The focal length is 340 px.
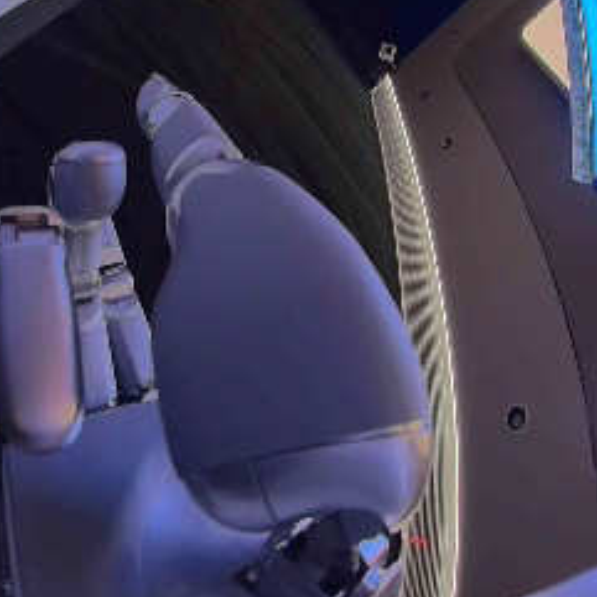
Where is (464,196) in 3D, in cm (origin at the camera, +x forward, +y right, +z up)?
(168.8, 89.0, 36.8)

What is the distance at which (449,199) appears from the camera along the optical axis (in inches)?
68.68

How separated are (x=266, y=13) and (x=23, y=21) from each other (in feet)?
5.43

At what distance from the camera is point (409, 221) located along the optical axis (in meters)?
1.85

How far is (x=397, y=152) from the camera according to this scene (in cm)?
215.3

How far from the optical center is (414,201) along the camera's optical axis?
6.197 ft

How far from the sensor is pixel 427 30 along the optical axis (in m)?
2.39

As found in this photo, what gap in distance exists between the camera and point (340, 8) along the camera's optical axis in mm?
2142

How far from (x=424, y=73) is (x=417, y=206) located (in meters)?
1.07

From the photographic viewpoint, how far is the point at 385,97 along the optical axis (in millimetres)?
2427

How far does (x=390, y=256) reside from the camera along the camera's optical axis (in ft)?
5.64

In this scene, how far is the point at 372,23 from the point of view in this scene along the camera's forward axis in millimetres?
2280

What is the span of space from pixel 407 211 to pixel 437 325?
2.022ft

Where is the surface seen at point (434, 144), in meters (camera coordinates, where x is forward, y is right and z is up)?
(1.973, 0.882, 0.693)

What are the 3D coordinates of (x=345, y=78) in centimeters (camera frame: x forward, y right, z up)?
(222.1, 40.7, 121.5)
